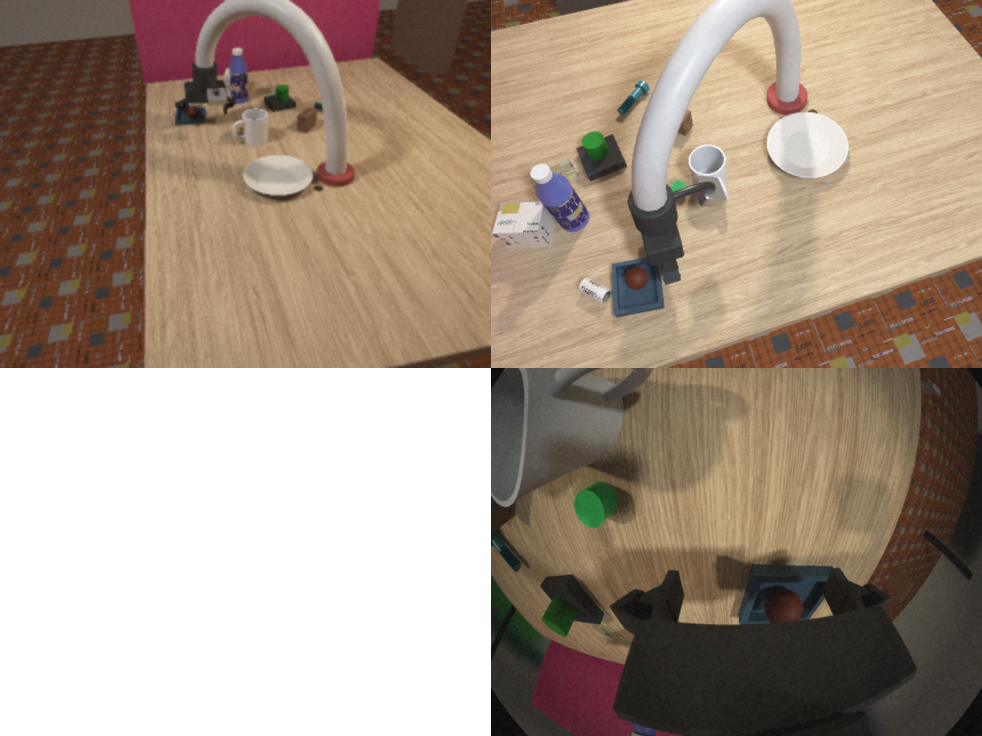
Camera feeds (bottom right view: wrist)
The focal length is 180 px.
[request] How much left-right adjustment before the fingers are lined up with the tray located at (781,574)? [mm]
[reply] Something like 27 mm to the right.
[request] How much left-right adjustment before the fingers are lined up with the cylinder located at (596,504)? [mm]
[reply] Something like 111 mm to the left.
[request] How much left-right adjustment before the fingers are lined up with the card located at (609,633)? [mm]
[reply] Something like 237 mm to the left.
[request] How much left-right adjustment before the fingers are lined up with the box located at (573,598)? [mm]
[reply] Something like 214 mm to the left.
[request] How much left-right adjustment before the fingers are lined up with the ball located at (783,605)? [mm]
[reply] Something like 29 mm to the right.
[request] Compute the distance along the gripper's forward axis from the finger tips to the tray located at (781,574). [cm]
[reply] Roughly 2.9 cm.
